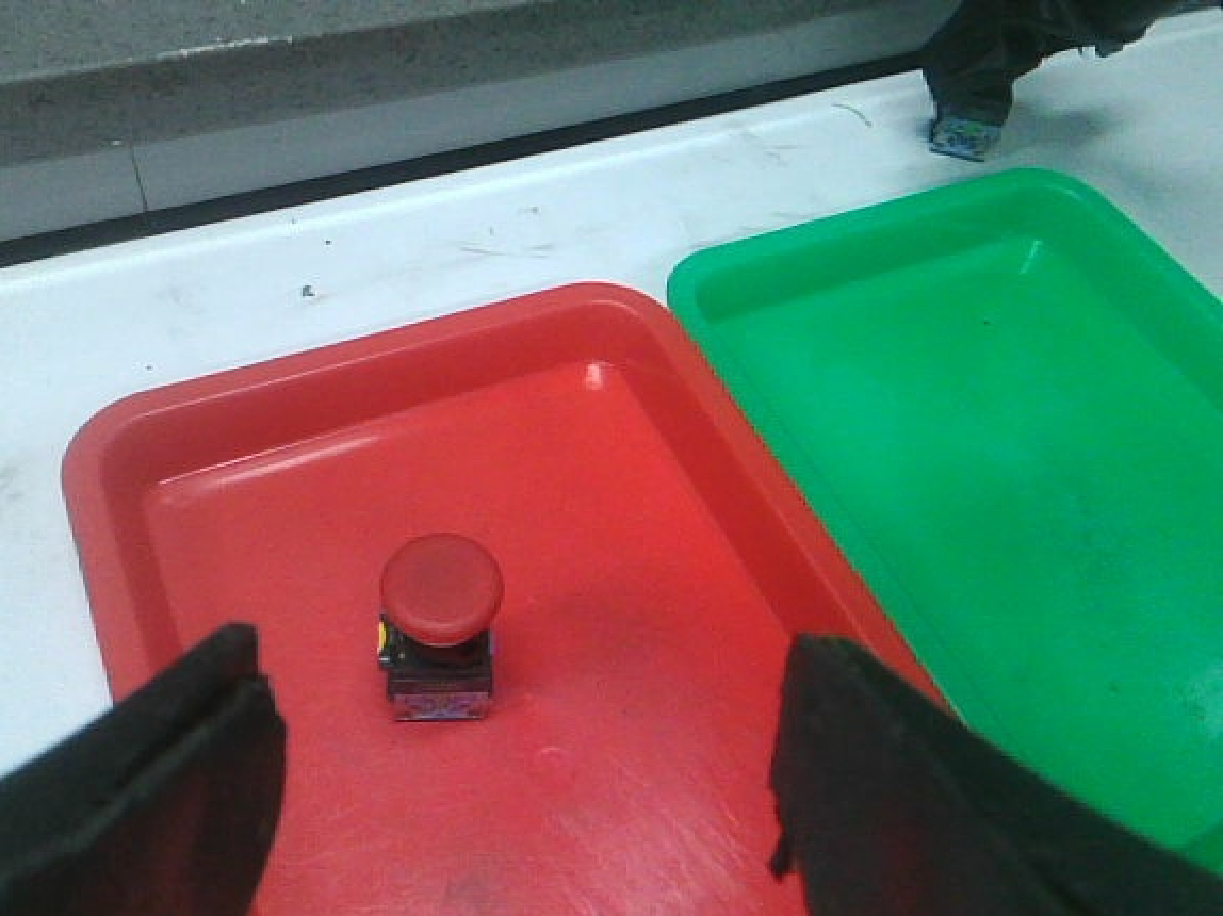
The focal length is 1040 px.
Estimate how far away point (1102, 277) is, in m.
0.550
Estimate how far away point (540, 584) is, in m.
0.413
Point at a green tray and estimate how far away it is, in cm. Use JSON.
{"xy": [979, 367], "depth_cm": 50.8}
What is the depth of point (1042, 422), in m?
0.489
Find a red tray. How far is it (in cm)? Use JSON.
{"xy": [552, 857], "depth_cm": 35.0}
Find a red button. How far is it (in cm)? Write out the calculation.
Pixel: (439, 584)
Edge pixels: (402, 630), (483, 548)
Size in pixels = sqrt((483 - 402)^2 + (630 - 548)^2) = 115 px
Real size: about 3.6 cm
Depth = focal length * real size / size in pixels = 1040 * 3.6 / 115 = 32.6 cm
